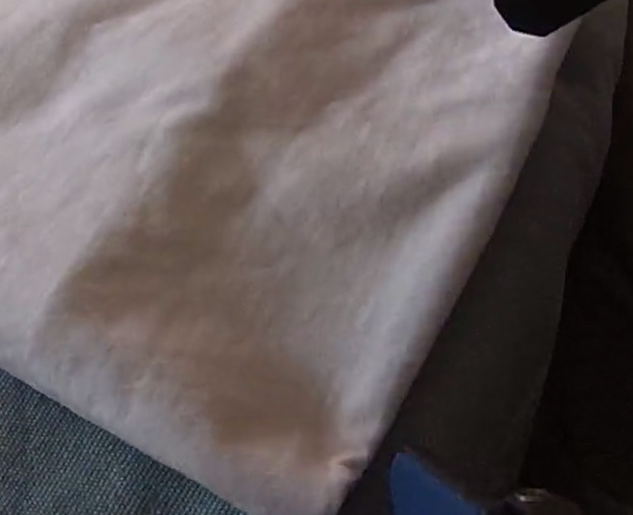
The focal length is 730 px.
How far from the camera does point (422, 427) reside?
0.182 meters

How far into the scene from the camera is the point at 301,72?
8.88 inches

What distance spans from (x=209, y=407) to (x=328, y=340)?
34 millimetres

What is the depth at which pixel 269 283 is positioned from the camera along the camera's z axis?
186mm

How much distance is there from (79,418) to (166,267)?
48 mm

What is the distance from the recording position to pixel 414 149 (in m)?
0.206

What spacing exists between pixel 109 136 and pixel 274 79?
0.054m

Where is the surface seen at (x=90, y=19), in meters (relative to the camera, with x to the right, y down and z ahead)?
(-0.084, -0.092, 0.258)

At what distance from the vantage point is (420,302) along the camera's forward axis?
0.181 m

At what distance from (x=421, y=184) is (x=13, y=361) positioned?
0.120 meters

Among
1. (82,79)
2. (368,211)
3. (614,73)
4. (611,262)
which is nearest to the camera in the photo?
(368,211)

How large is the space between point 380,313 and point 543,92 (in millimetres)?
89

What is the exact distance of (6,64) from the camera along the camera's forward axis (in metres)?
0.249

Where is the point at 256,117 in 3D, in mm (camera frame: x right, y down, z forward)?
(-17, -42, 215)

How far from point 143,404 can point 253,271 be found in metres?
0.045

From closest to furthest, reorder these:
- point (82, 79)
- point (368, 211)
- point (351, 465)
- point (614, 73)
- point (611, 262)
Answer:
point (351, 465)
point (368, 211)
point (82, 79)
point (614, 73)
point (611, 262)

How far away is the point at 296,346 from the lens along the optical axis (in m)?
0.177

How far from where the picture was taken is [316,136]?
212 mm

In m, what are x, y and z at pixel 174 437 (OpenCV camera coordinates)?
(-0.032, 0.041, 0.161)

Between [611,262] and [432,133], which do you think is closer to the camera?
[432,133]

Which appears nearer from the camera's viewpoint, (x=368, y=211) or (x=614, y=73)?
(x=368, y=211)

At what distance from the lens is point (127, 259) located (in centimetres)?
18.6

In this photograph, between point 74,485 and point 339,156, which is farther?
point 339,156
